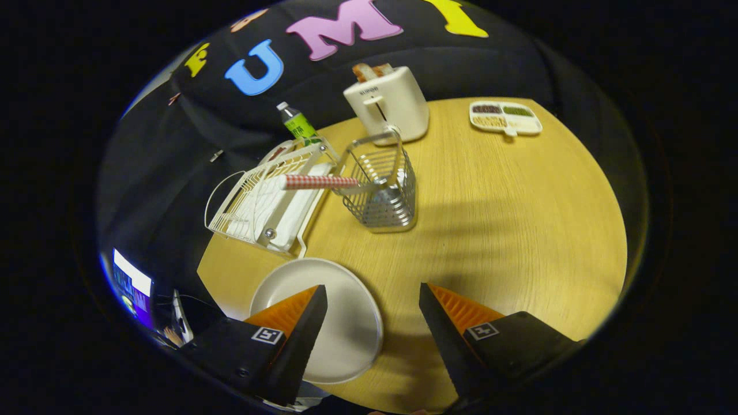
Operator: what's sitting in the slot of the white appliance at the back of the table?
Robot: something brown, like toast
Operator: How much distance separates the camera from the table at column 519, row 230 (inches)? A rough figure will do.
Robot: Looks like 7 inches.
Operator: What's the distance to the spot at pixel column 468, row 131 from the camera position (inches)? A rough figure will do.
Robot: It's about 13 inches away.
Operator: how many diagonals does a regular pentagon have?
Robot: A regular pentagon has 5 diagonals.
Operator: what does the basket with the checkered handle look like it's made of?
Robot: metal wire or mesh
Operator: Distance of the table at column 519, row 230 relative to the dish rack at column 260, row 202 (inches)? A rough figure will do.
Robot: Close to 24 inches.
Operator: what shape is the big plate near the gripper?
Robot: round
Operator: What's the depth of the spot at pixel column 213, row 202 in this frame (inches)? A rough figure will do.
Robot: 31 inches from the camera.
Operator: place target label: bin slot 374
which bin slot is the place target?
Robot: The place target is bin slot 374.
